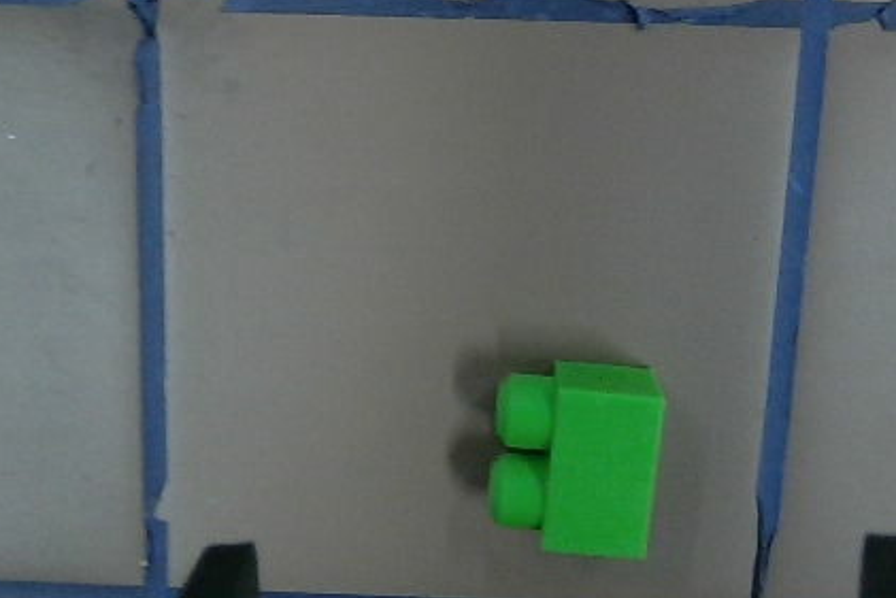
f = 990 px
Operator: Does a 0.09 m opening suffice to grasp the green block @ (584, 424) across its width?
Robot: yes
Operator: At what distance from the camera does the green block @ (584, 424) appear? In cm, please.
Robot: 34.7 cm
